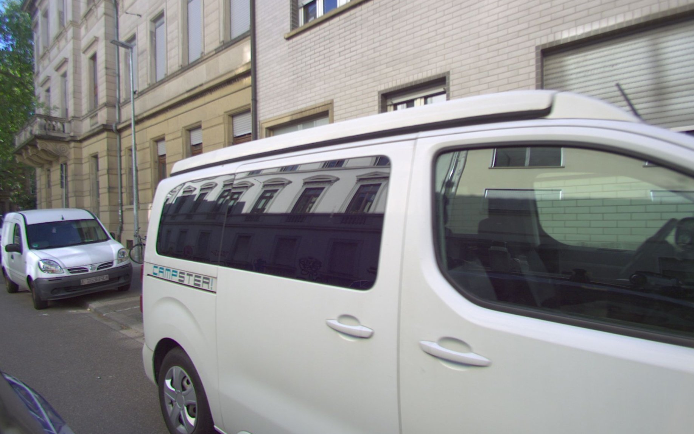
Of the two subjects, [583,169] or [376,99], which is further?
[376,99]

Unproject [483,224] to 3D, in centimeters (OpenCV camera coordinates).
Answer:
(46, 2, 129)

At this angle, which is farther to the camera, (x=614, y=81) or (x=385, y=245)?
(x=385, y=245)

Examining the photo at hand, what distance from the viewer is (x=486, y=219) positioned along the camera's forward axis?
1294 mm

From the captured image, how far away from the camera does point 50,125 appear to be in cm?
1562

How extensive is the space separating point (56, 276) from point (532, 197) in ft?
25.4

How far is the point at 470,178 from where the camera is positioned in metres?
1.35

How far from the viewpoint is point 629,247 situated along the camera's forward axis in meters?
1.06

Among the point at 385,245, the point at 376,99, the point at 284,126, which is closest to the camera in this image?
the point at 376,99

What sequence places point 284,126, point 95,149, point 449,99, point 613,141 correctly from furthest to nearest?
point 95,149 > point 284,126 > point 449,99 > point 613,141

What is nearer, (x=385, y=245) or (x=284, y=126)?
(x=284, y=126)

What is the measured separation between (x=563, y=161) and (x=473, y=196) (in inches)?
11.5

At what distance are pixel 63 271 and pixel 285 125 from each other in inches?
268

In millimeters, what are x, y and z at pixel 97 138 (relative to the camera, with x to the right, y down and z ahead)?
(-9711, -2984, 14505)

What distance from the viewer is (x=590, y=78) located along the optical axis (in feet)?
3.83

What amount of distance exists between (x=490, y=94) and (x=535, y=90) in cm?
16

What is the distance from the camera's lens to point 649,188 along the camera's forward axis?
3.34 feet

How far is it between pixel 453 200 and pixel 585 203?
0.40 meters

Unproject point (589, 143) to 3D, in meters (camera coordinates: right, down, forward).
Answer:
(0.72, -0.21, 1.13)

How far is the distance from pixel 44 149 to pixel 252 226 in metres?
17.9

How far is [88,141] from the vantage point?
1521cm

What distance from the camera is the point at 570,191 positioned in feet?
3.79

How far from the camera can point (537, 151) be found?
4.04 ft
